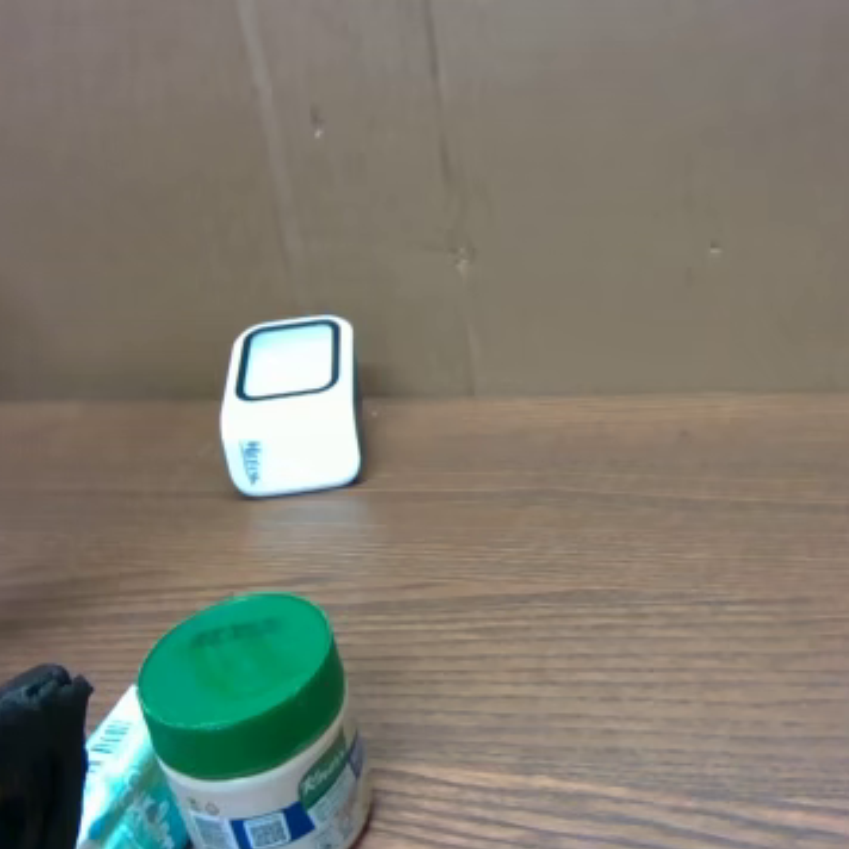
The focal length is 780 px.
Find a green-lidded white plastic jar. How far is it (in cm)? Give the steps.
Position in the image: (244, 683)
Edge pixels: (161, 761), (347, 711)
Size in the image = √((347 - 161)² + (761 - 711)²) = 193 px
Actual size ≈ 6.0 cm
Depth = focal length × actual size / size in the image = 780 × 6.0 / 193 = 24.2 cm
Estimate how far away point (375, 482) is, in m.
0.537
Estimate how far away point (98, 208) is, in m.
0.661
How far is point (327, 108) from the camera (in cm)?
58.2
